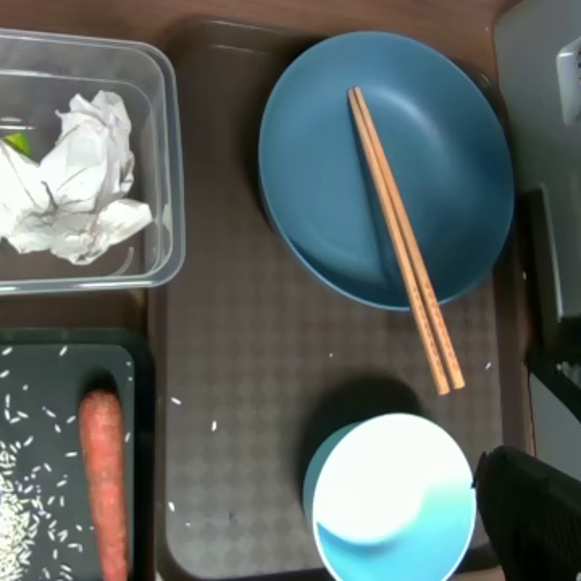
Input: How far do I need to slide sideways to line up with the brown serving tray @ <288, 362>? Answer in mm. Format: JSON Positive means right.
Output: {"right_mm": 41}
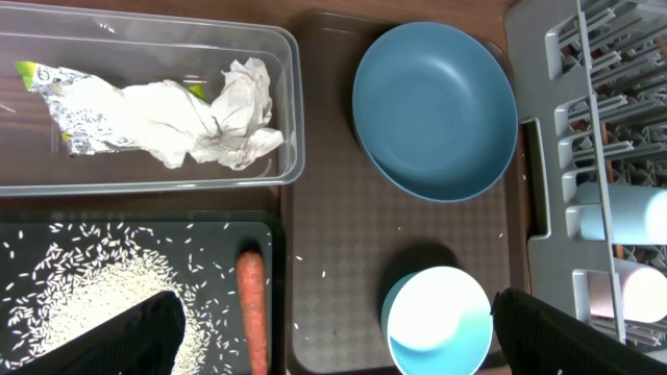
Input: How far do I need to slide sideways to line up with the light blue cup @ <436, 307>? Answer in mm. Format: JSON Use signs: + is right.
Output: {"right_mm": 117}
